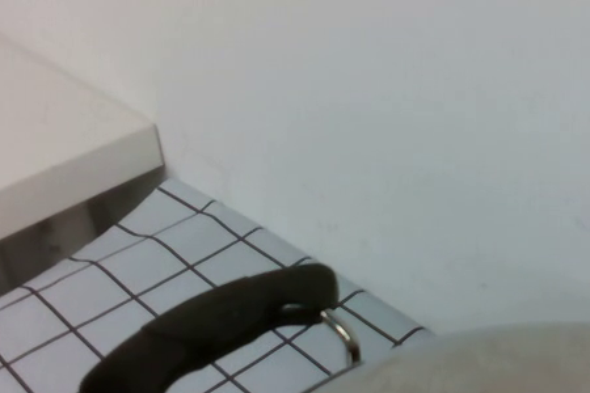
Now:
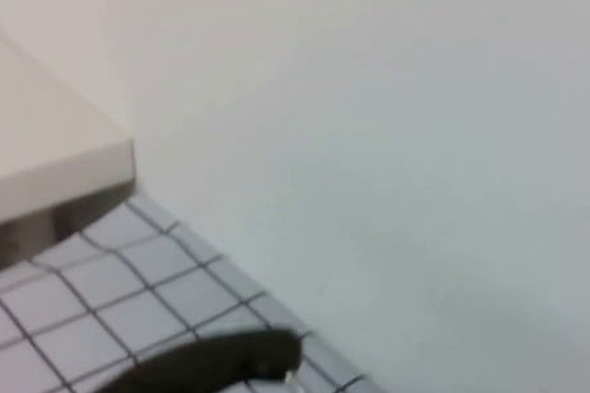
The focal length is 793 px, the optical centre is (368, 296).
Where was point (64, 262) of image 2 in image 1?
[104, 254]
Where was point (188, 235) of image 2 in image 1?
[224, 211]
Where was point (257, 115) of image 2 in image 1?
[274, 69]
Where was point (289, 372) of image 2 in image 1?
[325, 311]
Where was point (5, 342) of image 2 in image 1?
[52, 337]
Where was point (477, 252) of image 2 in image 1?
[522, 173]
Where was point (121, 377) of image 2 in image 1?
[138, 332]
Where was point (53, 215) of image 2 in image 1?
[88, 209]
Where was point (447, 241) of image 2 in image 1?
[488, 167]
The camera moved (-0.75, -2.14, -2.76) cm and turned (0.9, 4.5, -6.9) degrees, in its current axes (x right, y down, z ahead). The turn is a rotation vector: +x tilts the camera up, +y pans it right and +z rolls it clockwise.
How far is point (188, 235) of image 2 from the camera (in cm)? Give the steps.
Same point in image 1: (224, 211)
Lens distortion: small
Without the rotation = (224, 211) rotated by (-0.9, -4.5, 6.9) degrees = (170, 202)
Disparity in y = 202 − 235 = -33 px
Pixels from centre = 202 − 296 = -94 px
Depth = (focal length × move down − pixels from centre × move ahead) ÷ disparity = (793 × (-2.14) − (-94) × (-2.76)) ÷ (-33) = (-1697.02 − 259.44) ÷ (-33) = -1956.46 ÷ (-33) = 59.3 cm
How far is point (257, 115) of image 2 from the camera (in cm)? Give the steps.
Same point in image 1: (274, 69)
Lens distortion: small
Without the rotation = (274, 69) rotated by (-0.9, -4.5, 6.9) degrees = (238, 67)
Disparity in y = 67 − 115 = -48 px
Pixels from centre = 67 − 296 = -229 px
Depth = (focal length × move down − pixels from centre × move ahead) ÷ disparity = (793 × (-2.14) − (-229) × (-2.76)) ÷ (-48) = (-1697.02 − 632.04) ÷ (-48) = -2329.06 ÷ (-48) = 48.5 cm
